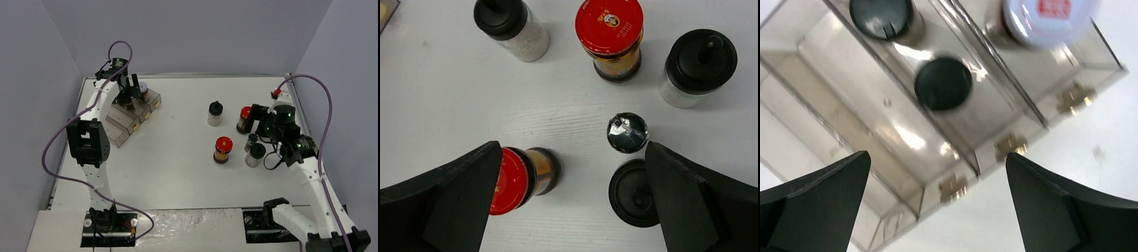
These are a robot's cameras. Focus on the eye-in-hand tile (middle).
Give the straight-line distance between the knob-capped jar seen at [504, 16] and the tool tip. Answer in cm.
21.8 cm

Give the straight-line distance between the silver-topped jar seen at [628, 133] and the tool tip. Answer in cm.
12.3 cm

